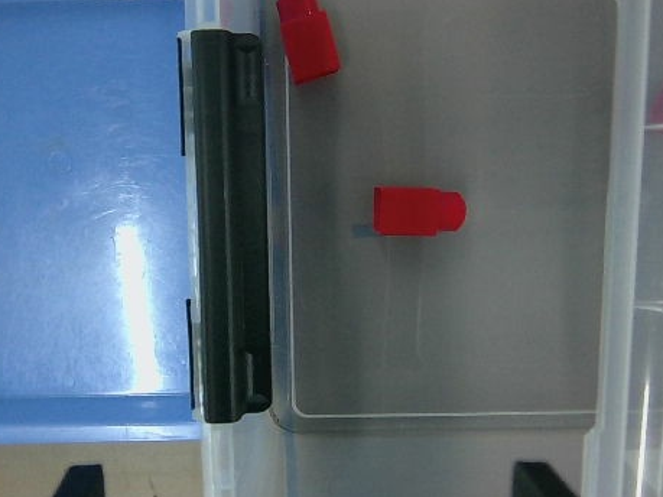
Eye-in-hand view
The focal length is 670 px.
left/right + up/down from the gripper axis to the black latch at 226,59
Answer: Shift 28 millimeters left and 118 millimeters up.
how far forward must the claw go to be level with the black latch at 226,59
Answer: About 150 millimeters.
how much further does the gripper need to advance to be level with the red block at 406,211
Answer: Still 284 millimeters.
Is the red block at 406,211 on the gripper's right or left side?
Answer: Right, I think.
